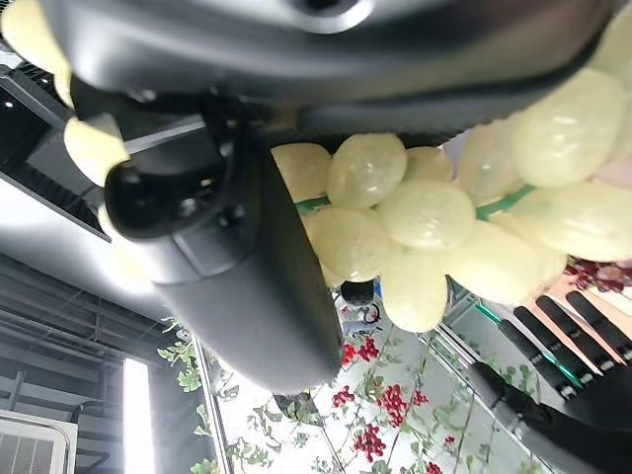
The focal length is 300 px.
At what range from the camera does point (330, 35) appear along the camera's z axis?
0.150ft

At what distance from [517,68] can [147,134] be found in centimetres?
6.3

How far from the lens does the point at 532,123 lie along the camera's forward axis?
0.08 m

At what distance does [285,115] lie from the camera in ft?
0.20

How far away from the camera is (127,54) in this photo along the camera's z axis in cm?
4.5

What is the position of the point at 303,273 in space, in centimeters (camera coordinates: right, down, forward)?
(-0.3, 0.7, 7.9)

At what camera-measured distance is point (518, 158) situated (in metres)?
0.09

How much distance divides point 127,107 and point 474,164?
0.320 feet

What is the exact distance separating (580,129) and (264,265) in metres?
0.08

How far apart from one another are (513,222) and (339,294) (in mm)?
74

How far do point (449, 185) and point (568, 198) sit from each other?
3.2 centimetres

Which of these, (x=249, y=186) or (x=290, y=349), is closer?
(x=249, y=186)

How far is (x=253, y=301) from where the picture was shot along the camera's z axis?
69mm

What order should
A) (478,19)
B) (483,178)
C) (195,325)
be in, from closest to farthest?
(478,19) < (195,325) < (483,178)

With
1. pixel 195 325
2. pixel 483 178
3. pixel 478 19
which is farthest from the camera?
pixel 483 178

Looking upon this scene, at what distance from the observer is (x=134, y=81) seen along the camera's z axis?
0.160ft

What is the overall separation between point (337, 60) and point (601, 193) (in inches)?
3.38

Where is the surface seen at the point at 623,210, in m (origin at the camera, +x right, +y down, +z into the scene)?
(0.087, -0.010, 0.083)

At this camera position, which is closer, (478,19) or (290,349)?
(478,19)

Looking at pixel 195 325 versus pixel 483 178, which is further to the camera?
pixel 483 178

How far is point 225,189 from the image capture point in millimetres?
55

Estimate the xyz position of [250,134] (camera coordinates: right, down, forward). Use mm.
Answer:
(-13, -23, 61)

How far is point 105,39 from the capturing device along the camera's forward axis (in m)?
0.04
